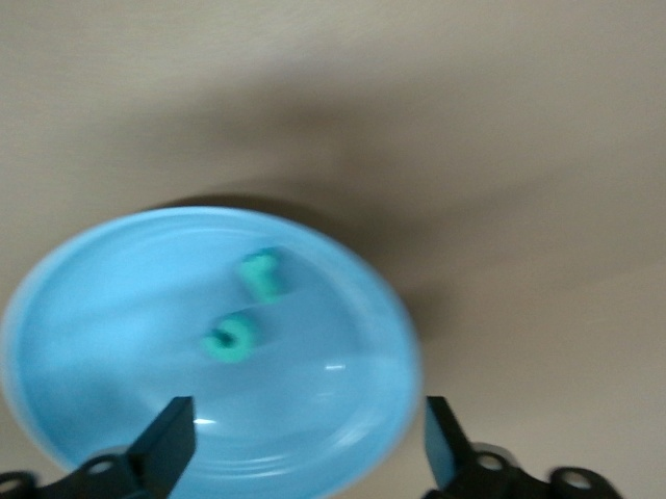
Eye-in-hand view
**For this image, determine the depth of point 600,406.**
26.5 centimetres

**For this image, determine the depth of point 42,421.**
20.3 centimetres

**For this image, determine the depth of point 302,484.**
24.3 centimetres

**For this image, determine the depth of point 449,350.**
23.6 centimetres

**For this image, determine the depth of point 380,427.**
22.8 centimetres

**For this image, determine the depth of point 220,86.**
16.8 centimetres

